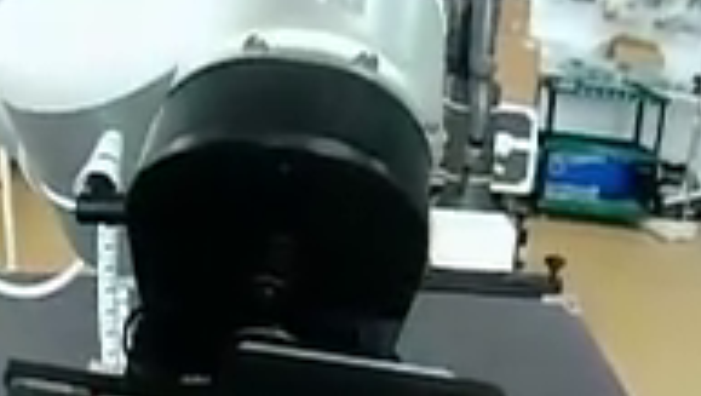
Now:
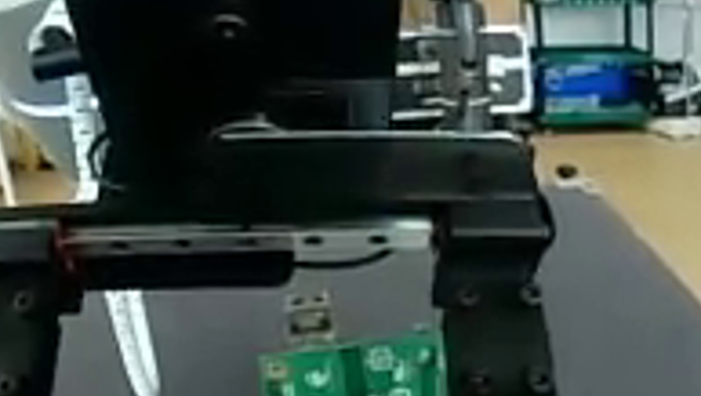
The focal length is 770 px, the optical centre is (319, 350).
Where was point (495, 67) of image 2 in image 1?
[502, 146]
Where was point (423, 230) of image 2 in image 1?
out of view
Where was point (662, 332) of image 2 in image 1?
out of view
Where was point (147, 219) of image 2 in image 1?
out of view
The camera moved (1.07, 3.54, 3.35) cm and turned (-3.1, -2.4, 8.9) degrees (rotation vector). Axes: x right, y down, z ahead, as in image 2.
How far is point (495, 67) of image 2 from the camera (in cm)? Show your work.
Match in image 1: (502, 146)
Lens distortion: too large to triangulate
Estimated depth ≈ 324.6 cm
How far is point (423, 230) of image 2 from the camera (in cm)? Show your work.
Match in image 1: out of view, so can't triangulate
Estimated depth ≈ 17.2 cm
